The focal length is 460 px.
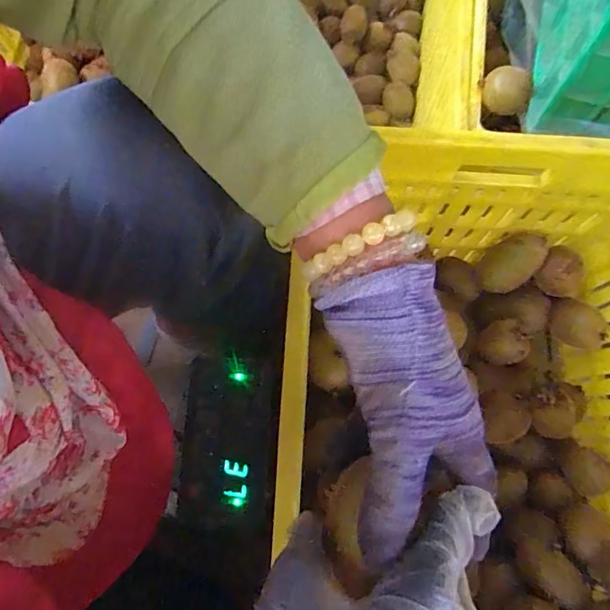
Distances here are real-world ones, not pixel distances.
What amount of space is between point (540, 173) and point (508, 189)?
0.135 feet

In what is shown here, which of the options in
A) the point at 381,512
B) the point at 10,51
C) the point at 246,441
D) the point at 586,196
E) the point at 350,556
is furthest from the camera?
the point at 246,441

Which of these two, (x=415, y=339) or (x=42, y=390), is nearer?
(x=415, y=339)

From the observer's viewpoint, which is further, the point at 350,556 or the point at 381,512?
the point at 350,556

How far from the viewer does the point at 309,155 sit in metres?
0.200

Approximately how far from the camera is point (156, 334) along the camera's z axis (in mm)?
683

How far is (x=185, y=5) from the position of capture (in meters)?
0.193

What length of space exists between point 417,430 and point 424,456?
0.51 inches

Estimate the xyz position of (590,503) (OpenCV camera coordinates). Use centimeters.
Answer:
(28.8, 20.0, 46.5)

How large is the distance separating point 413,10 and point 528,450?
2.492 ft

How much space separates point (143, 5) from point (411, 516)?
0.793 ft

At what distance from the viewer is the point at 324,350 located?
18.99 inches

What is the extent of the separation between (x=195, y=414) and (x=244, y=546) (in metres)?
0.168

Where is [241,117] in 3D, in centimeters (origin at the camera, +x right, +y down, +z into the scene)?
(-2.8, -8.2, 20.3)

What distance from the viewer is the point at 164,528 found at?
0.514 metres

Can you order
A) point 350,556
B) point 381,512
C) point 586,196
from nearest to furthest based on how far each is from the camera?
1. point 381,512
2. point 350,556
3. point 586,196

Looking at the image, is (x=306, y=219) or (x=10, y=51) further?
(x=10, y=51)

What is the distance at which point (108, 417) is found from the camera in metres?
0.404

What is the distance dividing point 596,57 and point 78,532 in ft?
2.002

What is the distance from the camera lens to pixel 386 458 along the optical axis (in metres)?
0.194

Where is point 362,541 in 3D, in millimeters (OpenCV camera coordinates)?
(25, 101, 197)

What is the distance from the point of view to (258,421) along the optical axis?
1.918ft

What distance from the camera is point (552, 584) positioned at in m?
0.412
